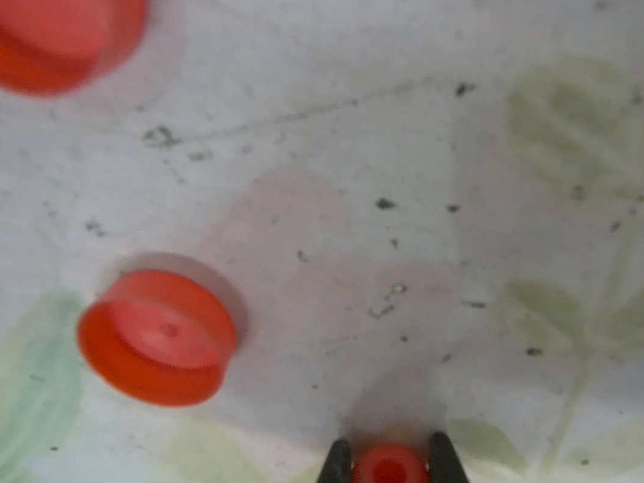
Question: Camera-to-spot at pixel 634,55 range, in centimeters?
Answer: 4.6 centimeters

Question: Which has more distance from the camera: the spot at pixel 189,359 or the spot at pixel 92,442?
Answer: The spot at pixel 92,442

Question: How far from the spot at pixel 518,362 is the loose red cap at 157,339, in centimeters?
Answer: 7.1 centimeters

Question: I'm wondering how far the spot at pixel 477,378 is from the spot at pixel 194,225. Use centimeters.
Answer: 6.1 centimeters

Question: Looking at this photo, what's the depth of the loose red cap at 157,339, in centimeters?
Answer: 8.6 centimeters

